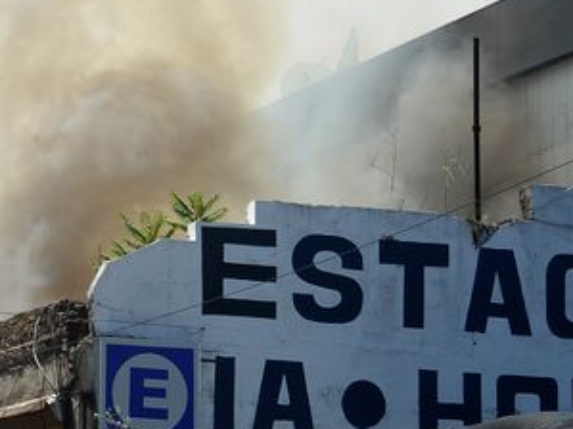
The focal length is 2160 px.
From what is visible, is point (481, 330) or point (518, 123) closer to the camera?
point (481, 330)

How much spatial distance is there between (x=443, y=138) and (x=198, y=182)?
8817 millimetres

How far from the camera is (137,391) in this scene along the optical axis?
2618 centimetres

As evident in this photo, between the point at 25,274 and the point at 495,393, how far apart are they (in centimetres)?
2014

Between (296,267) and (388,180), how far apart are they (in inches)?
1185

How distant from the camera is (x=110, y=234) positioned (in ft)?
151

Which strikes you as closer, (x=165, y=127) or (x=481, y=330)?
(x=481, y=330)

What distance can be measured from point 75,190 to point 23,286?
2514 mm

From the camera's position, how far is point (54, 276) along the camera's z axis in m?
46.2

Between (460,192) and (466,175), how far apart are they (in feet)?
1.52

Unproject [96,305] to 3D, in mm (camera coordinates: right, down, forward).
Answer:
(-2316, 1111, 26370)

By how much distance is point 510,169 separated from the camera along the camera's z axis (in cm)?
5335

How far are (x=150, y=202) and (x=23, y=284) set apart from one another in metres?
3.33

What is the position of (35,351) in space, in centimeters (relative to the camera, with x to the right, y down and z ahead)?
(-319, 174, 2741)

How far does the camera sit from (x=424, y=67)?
186 ft

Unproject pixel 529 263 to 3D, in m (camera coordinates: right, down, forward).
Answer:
(3.21, 0.64, 28.61)

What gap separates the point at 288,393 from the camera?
27.0 m

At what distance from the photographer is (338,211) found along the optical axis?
91.0 ft

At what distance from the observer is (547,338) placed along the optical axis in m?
28.6

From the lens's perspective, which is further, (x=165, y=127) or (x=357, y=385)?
(x=165, y=127)

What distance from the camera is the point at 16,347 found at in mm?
28042
